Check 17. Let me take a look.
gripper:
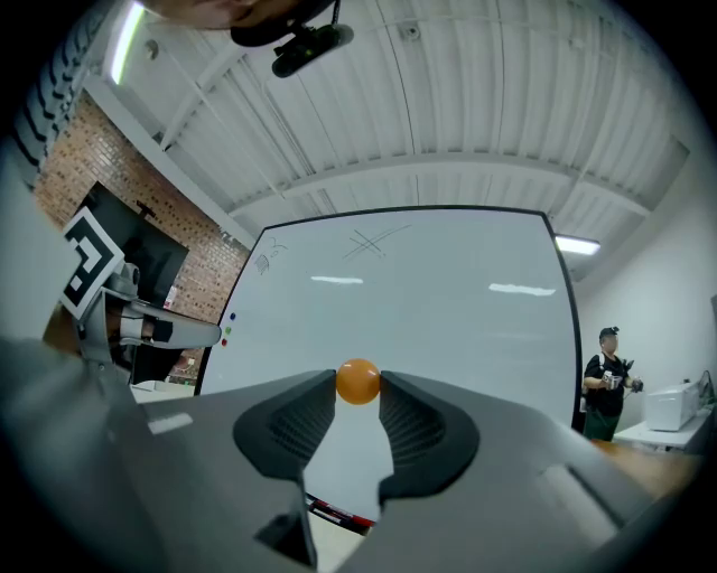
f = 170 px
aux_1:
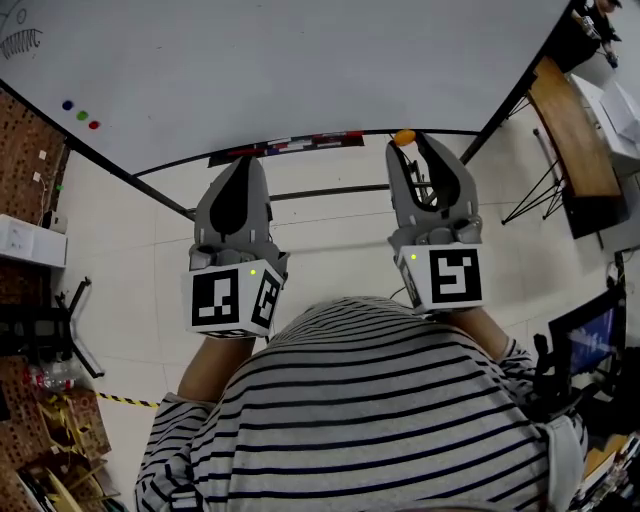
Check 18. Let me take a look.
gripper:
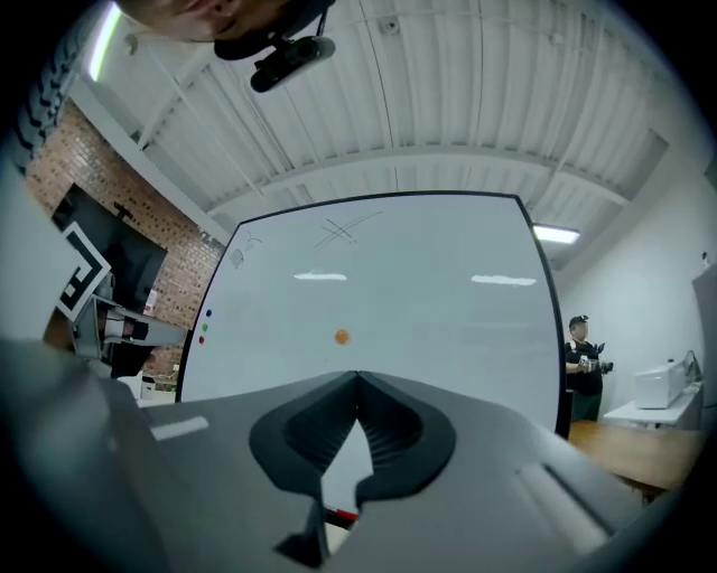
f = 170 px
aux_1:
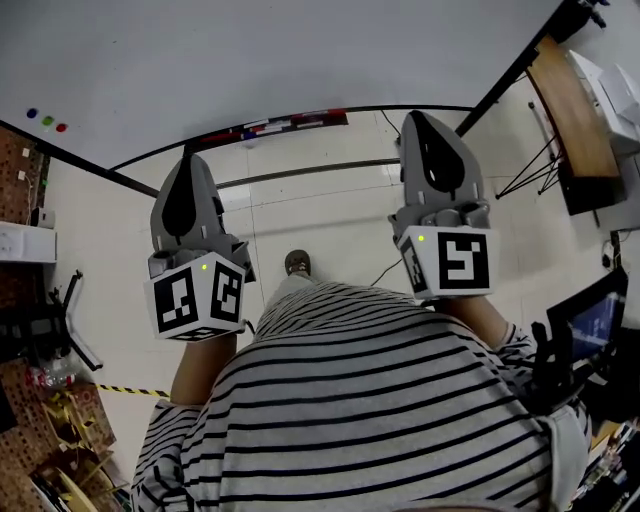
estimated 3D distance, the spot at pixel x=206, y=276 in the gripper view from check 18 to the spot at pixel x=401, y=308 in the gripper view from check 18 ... 114.6 inches
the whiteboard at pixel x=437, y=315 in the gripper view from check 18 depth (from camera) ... 13.3 inches
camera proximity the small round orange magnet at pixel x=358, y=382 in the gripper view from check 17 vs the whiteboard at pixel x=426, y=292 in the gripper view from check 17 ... the small round orange magnet
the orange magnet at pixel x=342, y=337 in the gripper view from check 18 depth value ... 14.6 inches
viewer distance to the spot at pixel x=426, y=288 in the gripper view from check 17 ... 15.7 inches
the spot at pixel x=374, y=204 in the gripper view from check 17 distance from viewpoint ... 77.0 inches
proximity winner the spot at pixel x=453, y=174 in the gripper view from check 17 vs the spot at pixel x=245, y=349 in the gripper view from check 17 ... the spot at pixel x=245, y=349 in the gripper view from check 17
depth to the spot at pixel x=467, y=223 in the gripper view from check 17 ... 17.5 inches
